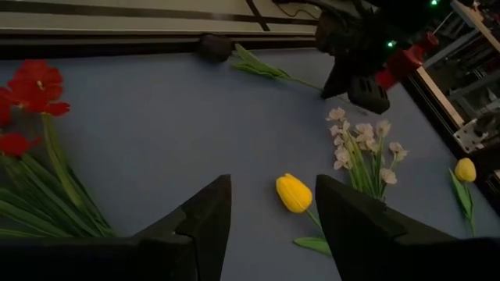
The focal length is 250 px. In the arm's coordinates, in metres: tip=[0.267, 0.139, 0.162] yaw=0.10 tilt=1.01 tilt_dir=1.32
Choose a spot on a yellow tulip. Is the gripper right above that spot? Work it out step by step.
Yellow tulip: pixel (294, 192)
Going straight down, the gripper lands at: (176, 248)
Error right in the picture ~ 0.114 m
Error up in the picture ~ 0.064 m
Picture right, in the arm's axes = (cos(yaw), sin(yaw)) = (cos(0.10), sin(0.10)) = (0.995, 0.100)
Picture up, in the arm's axes = (-sin(yaw), cos(yaw)) = (-0.100, 0.995)
Move = error right * picture right + error up * picture up = 0.114 * (0.995, 0.100) + 0.064 * (-0.100, 0.995) = (0.107, 0.075) m
New position = tip + move = (0.267, 0.139) + (0.107, 0.075) = (0.374, 0.214) m
Distance to move = sqrt(0.107**2 + 0.075**2) = 0.131 m
Lined up (within 0.02 m)? 0.131 >= 0.02, so no
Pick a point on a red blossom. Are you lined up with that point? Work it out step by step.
Red blossom: pixel (14, 144)
Going straight down, the gripper lands at: (176, 248)
Error right in the picture ~ -0.142 m
Error up in the picture ~ 0.064 m
Picture right, in the arm's axes = (cos(yaw), sin(yaw)) = (cos(0.10), sin(0.10)) = (0.995, 0.100)
Picture up, in the arm's axes = (-sin(yaw), cos(yaw)) = (-0.100, 0.995)
Move = error right * picture right + error up * picture up = -0.142 * (0.995, 0.100) + 0.064 * (-0.100, 0.995) = (-0.148, 0.049) m
New position = tip + move = (0.267, 0.139) + (-0.148, 0.049) = (0.119, 0.188) m
Distance to move = sqrt((-0.148)**2 + 0.049**2) = 0.156 m
Lined up (within 0.02 m)? 0.156 >= 0.02, so no
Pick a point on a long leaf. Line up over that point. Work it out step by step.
Long leaf: pixel (316, 244)
Going straight down, the gripper lands at: (176, 248)
Error right in the picture ~ 0.158 m
Error up in the picture ~ 0.016 m
Picture right, in the arm's axes = (cos(yaw), sin(yaw)) = (cos(0.10), sin(0.10)) = (0.995, 0.100)
Picture up, in the arm's axes = (-sin(yaw), cos(yaw)) = (-0.100, 0.995)
Move = error right * picture right + error up * picture up = 0.158 * (0.995, 0.100) + 0.016 * (-0.100, 0.995) = (0.156, 0.032) m
New position = tip + move = (0.267, 0.139) + (0.156, 0.032) = (0.423, 0.171) m
Distance to move = sqrt(0.156**2 + 0.032**2) = 0.159 m
Lined up already (within 0.02 m)? 0.159 >= 0.02, so no
